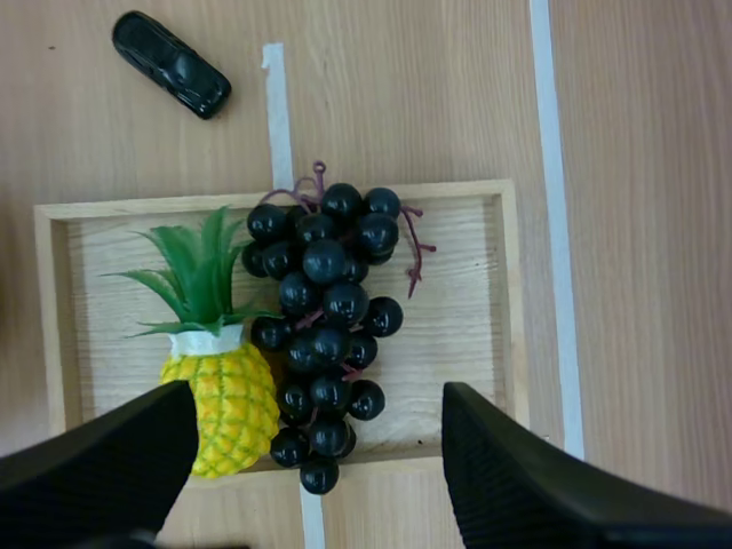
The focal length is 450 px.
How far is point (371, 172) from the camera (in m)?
0.270
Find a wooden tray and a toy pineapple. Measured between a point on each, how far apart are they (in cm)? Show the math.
Wooden tray: pixel (461, 334), depth: about 26.5 cm
Toy pineapple: pixel (227, 374), depth: about 20.8 cm
Gap in the image plane: about 12.2 cm
Depth gap = 26.5 - 20.8 = 5.7 cm
Straight-line distance = sqrt(gap in the image plane^2 + depth gap^2) = sqrt(12.2^2 + 5.7^2) = 13.5 cm
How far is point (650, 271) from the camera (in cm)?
27.8
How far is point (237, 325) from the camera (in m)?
0.217
